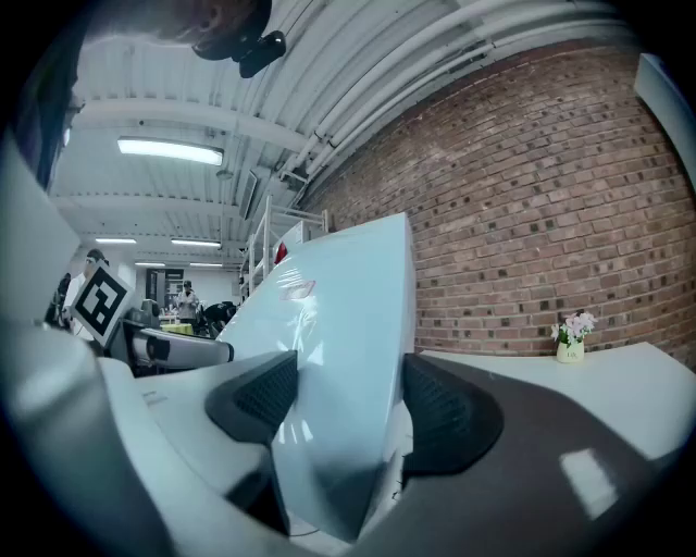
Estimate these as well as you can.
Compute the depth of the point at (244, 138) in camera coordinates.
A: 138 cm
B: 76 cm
A
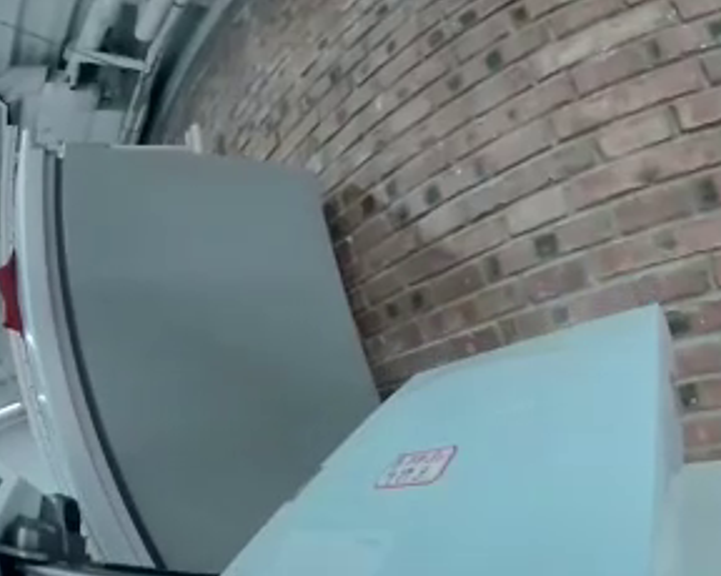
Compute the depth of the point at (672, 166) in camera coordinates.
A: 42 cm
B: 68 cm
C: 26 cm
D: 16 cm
A
